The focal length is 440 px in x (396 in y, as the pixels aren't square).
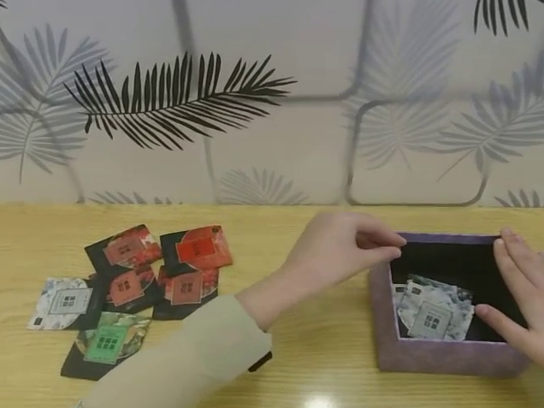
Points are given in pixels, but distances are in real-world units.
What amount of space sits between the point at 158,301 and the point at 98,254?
4.90 inches

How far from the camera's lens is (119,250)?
1.989ft

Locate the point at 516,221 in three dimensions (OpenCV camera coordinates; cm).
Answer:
(35.7, 2.8, 64.8)

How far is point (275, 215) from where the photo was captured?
25.84 inches

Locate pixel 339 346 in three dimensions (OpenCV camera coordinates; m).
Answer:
(0.077, 0.181, 0.503)

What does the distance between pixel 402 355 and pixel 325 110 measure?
323 mm

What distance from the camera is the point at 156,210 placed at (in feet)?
2.197

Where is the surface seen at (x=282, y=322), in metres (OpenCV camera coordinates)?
(0.013, 0.157, 0.524)

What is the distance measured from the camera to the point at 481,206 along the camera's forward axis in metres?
0.658

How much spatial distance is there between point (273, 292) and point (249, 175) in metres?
0.278

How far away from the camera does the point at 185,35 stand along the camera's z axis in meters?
0.480

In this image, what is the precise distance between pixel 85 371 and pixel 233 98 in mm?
390

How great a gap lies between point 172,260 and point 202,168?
14.9 centimetres

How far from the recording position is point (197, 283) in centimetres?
56.7

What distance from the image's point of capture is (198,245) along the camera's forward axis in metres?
0.610

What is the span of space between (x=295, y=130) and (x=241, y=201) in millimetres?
157

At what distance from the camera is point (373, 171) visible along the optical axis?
62.1cm

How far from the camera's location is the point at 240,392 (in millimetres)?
470
